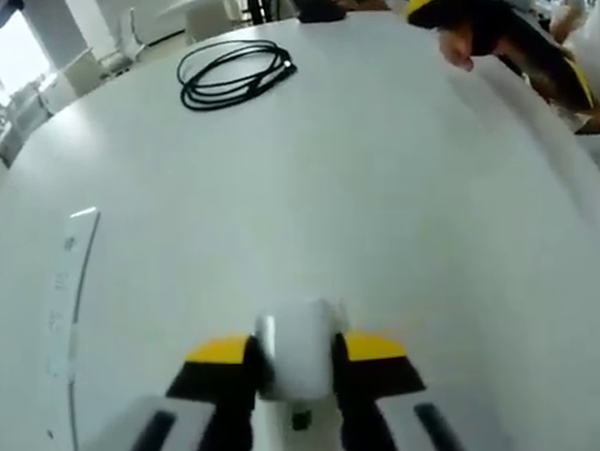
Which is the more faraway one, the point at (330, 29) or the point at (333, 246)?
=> The point at (330, 29)
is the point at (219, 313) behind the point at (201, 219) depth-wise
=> No
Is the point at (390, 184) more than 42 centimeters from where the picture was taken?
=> No
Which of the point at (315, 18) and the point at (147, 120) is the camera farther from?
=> The point at (315, 18)
